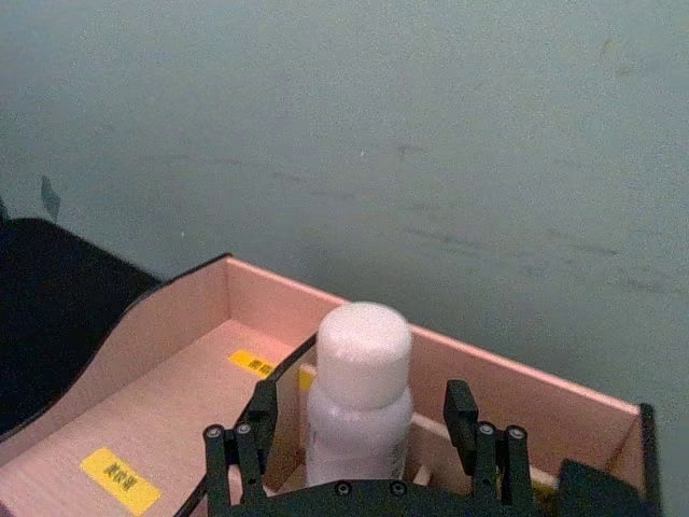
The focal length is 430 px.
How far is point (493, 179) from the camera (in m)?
0.271
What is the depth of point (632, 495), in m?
0.148
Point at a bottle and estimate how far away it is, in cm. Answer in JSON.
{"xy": [357, 367], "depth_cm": 14.6}
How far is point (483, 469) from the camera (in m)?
0.122
